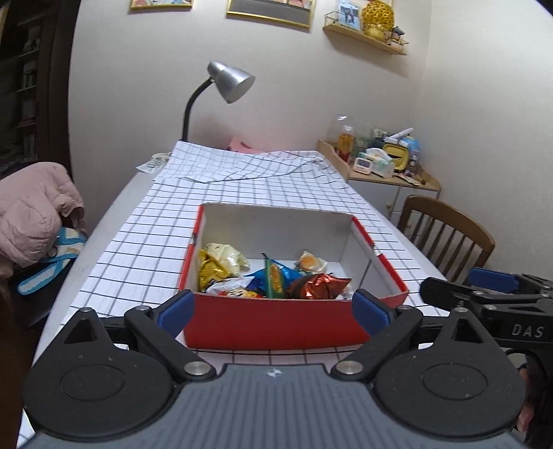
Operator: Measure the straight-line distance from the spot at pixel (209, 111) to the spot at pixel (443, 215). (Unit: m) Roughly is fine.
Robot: ~1.11m
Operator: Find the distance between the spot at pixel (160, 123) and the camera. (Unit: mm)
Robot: ~1021mm
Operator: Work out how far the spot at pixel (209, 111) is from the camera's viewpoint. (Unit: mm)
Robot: ~1054mm
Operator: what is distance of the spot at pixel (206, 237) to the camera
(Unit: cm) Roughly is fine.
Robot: ~45cm
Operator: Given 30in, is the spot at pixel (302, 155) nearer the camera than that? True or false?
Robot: false
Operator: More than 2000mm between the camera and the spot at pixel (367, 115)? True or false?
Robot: false
